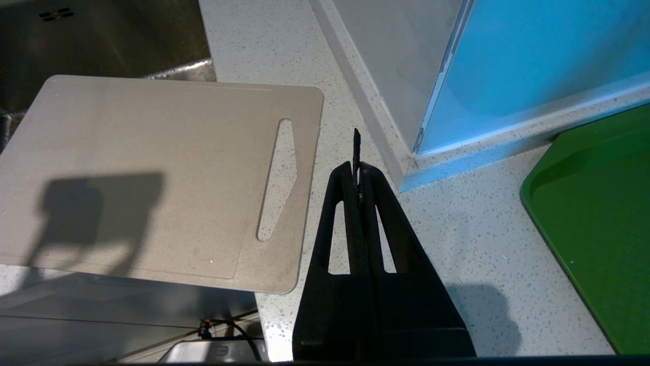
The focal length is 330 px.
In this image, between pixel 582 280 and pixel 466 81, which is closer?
pixel 466 81

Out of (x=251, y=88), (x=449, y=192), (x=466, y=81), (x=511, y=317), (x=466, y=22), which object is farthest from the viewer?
(x=251, y=88)

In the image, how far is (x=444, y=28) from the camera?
0.205 meters

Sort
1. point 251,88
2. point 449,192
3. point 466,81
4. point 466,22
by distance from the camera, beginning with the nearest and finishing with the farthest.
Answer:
point 466,22 < point 466,81 < point 449,192 < point 251,88

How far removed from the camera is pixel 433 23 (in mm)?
215

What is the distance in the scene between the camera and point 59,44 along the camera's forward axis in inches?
25.78

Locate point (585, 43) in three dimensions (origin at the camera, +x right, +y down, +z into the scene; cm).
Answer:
(19.9, -10.6, 24.6)

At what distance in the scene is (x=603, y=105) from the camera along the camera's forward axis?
1.121ft

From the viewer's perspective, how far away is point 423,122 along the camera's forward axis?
28.0 cm

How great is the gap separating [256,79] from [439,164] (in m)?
0.259

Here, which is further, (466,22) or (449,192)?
(449,192)

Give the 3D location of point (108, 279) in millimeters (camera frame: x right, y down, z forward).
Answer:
(-239, 106, 364)

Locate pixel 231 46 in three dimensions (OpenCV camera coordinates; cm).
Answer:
(-13.2, -19.5, 46.7)

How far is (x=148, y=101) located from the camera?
0.419m

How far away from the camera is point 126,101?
0.420 m

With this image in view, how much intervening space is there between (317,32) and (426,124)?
27.0 cm

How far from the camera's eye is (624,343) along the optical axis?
0.925 feet

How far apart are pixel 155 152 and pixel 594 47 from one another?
0.437 meters

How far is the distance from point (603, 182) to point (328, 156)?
29.7 centimetres

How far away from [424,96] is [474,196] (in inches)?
5.82

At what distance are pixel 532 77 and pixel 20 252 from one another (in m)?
0.517

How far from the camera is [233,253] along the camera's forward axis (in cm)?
33.3

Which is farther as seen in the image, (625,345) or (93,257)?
(93,257)
